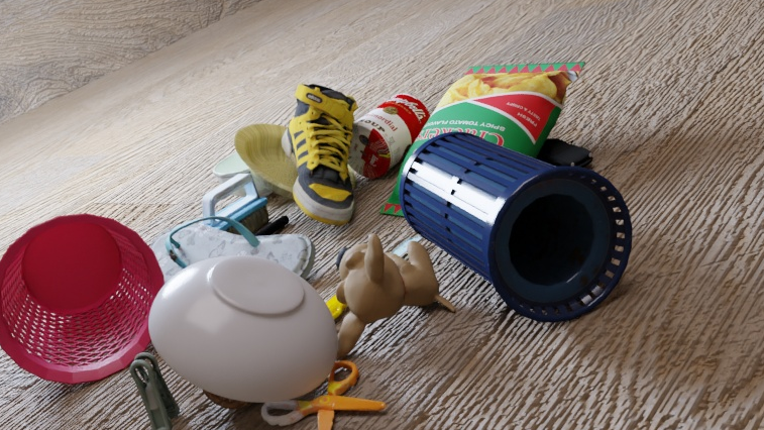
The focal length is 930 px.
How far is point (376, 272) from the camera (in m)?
0.998
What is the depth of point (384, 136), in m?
1.308
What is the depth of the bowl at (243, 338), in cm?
84.6
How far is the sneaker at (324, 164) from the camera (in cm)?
125.3
